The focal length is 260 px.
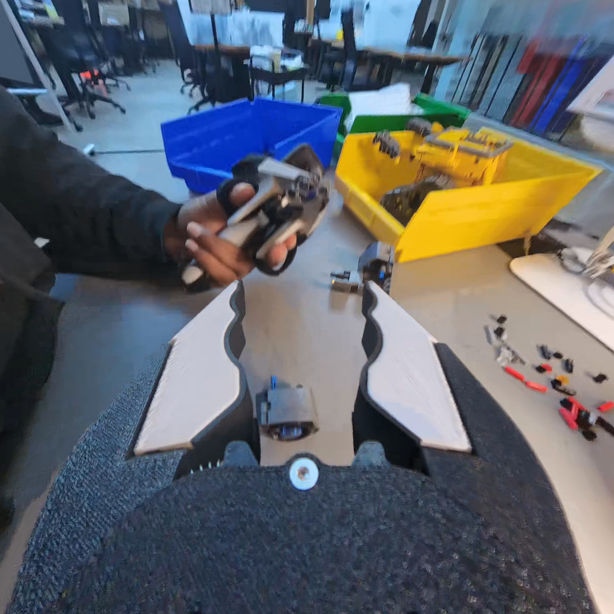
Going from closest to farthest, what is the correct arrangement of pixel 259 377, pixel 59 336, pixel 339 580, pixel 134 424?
1. pixel 339 580
2. pixel 134 424
3. pixel 259 377
4. pixel 59 336

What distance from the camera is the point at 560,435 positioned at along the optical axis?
0.693 feet

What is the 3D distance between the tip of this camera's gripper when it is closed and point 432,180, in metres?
0.30

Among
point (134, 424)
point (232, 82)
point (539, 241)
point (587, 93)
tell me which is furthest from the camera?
point (232, 82)

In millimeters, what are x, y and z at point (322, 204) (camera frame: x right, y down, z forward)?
(10, -67, 170)

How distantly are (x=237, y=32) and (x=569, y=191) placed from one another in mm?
2847

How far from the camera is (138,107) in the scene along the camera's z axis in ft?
11.62

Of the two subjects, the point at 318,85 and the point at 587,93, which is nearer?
the point at 587,93

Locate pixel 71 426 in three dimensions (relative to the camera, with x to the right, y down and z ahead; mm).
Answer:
(-182, 93, 200)

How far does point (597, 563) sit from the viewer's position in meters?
0.16

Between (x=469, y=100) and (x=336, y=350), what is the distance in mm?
6108

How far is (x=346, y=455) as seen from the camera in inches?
7.67

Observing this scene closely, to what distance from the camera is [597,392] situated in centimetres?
23.9

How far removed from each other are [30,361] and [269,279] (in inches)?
8.93

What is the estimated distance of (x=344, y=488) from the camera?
0.162ft

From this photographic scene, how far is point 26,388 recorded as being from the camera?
200 millimetres

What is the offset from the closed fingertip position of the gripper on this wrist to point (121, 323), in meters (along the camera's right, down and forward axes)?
(-0.195, 0.031, 0.117)

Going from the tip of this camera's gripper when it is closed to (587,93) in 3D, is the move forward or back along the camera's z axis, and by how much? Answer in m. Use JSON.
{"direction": "forward", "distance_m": 0.130}

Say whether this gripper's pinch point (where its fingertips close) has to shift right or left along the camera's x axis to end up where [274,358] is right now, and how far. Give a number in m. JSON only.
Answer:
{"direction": "left", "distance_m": 0.032}

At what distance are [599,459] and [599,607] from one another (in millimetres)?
97

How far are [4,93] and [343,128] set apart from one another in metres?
0.62

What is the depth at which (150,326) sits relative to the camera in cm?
26.8

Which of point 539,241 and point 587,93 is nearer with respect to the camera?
point 587,93

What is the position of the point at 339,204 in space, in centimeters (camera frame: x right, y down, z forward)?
(6.0, -18.7, 47.1)

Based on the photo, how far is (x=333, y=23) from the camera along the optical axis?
3.79 meters

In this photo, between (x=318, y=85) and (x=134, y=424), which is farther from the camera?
(x=318, y=85)

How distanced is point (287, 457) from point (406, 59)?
12.378 feet
